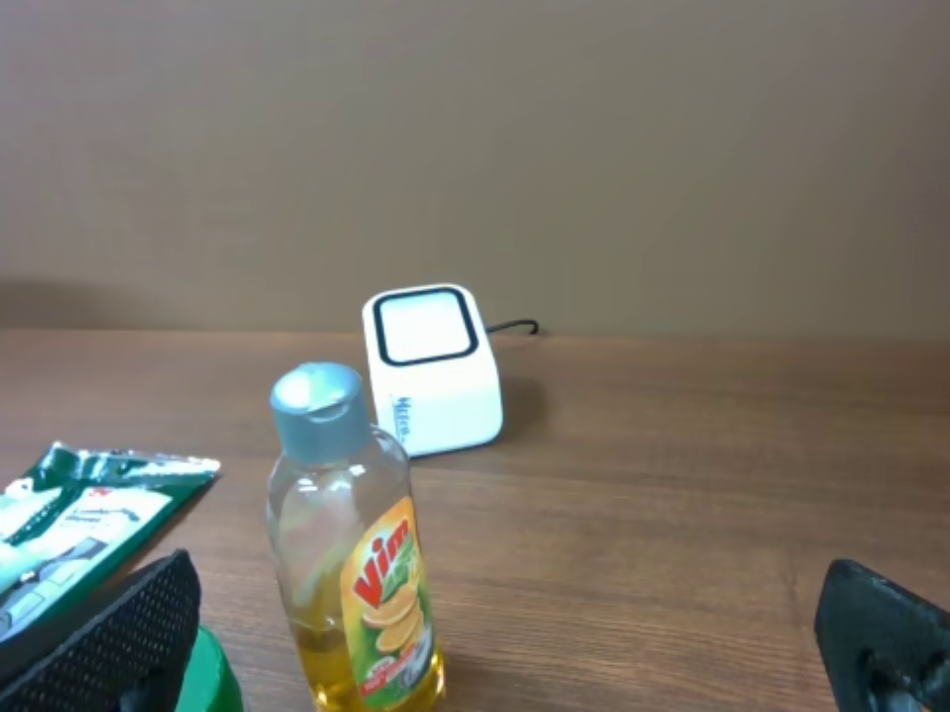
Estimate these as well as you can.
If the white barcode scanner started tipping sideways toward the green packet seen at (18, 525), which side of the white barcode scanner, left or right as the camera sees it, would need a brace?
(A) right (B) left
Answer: (B) left
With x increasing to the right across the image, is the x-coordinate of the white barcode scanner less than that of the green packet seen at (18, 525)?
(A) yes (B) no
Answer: (B) no
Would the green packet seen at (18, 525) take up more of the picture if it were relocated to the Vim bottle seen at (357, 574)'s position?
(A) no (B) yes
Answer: (B) yes
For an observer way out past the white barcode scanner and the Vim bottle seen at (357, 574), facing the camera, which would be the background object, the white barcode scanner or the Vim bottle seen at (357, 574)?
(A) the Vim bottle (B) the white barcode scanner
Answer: (A) the Vim bottle
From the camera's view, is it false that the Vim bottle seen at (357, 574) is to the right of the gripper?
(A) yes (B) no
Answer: (A) yes
